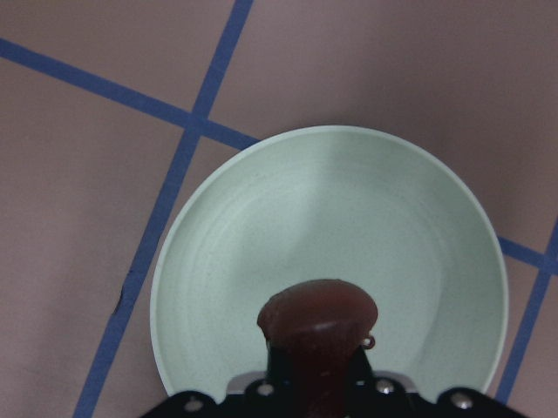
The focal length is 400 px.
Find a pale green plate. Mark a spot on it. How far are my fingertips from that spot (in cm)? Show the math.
Where the fingertips would meet: at (312, 355), depth ≈ 16.0 cm
Pale green plate: at (350, 204), depth ≈ 24.5 cm
Ahead = object depth - fingertip depth = 24.5 - 16.0 = 8.5 cm
Right of the fingertips ≈ 2.9 cm
Down from the fingertips ≈ -6.1 cm
Straight-line distance = sqrt(ahead^2 + right^2 + down^2) = sqrt(8.5^2 + 2.9^2 + (-6.1)^2) = 10.9 cm
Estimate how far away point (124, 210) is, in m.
0.232
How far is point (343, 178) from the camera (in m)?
0.242
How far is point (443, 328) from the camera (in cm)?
24.9
